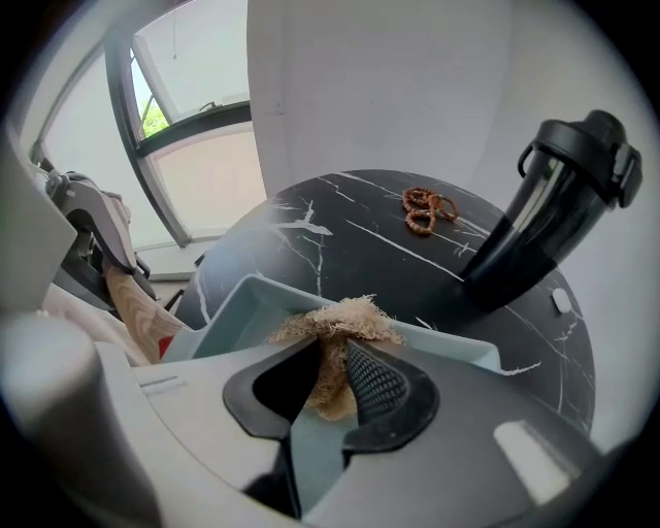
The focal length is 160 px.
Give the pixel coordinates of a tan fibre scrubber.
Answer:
(333, 324)

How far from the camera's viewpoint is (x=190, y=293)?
138mm

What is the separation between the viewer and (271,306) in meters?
0.13

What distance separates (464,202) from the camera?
311mm

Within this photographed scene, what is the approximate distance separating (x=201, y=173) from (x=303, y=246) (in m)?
1.07

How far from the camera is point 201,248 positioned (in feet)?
3.18

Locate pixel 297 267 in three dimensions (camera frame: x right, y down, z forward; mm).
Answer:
(-36, 8, 166)

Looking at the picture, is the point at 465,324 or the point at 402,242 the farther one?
the point at 402,242

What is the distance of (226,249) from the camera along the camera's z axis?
0.599 ft

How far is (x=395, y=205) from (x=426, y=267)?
13.9 centimetres

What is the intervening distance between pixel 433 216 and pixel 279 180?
57.7 centimetres

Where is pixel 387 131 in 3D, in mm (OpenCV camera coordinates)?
(216, -491, 478)

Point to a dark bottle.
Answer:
(547, 205)

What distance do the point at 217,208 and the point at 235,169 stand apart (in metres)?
0.32

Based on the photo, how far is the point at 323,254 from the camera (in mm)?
180

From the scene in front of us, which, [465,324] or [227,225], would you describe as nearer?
[465,324]

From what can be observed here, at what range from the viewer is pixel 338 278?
0.16 meters

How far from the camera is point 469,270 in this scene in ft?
0.49

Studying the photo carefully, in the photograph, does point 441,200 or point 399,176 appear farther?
point 399,176
